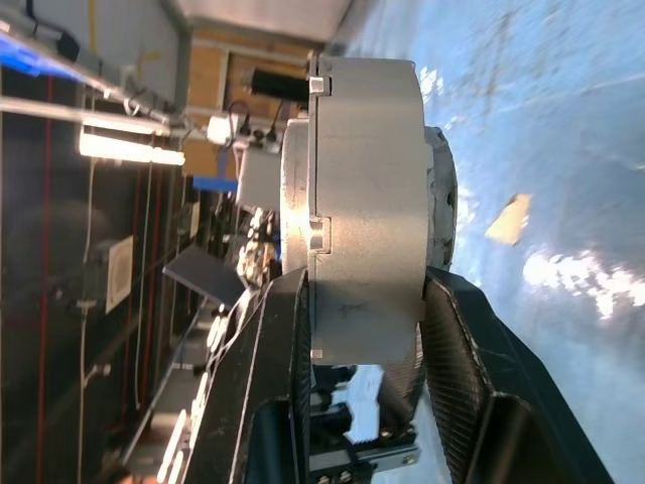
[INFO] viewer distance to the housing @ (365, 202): 8.7 centimeters
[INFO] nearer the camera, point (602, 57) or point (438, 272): point (438, 272)
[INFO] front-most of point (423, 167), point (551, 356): point (423, 167)
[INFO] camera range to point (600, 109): 14.1 centimeters
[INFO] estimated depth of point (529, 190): 17.5 centimeters
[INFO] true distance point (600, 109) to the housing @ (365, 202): 11.3 centimeters
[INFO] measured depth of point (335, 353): 10.0 centimeters
